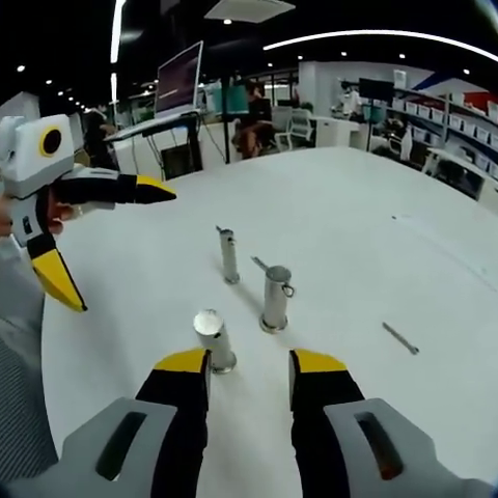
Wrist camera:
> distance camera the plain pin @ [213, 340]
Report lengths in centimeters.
Roughly 13 cm from the viewpoint.
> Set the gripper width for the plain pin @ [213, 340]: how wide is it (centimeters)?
Best guess: 2 cm.
